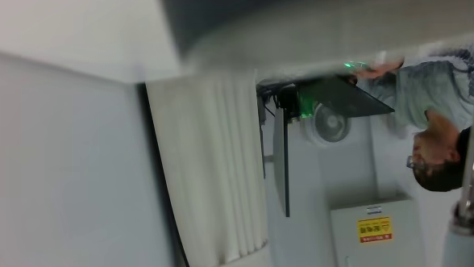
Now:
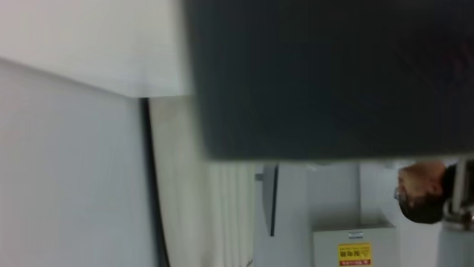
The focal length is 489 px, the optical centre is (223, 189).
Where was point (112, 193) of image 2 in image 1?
[116, 182]
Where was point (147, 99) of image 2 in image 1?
[144, 85]
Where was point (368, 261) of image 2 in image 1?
[389, 236]
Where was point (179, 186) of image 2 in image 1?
[186, 171]
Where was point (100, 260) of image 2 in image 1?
[110, 251]
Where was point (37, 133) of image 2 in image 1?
[29, 124]
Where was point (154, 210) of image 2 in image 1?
[163, 198]
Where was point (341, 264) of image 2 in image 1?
[362, 240]
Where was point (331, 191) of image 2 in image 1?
[346, 168]
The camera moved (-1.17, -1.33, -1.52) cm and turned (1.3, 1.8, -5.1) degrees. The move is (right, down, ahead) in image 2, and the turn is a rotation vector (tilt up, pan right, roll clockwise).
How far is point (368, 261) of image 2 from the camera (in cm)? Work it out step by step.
In image 1: (389, 236)
Lens distortion: small
Corrected for the turn = (389, 236) rotated by (-1.3, -1.8, 5.1) degrees = (367, 260)
Shift in x = 367 - 368 = -1 px, too small to triangulate
Estimated depth ≈ 339.3 cm
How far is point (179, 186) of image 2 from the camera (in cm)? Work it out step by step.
In image 1: (186, 171)
Lens distortion: small
Corrected for the turn = (186, 171) rotated by (-1.3, -1.8, 5.1) degrees = (172, 178)
Shift in y = 178 - 186 = -8 px, too small to triangulate
Estimated depth ≈ 86.3 cm
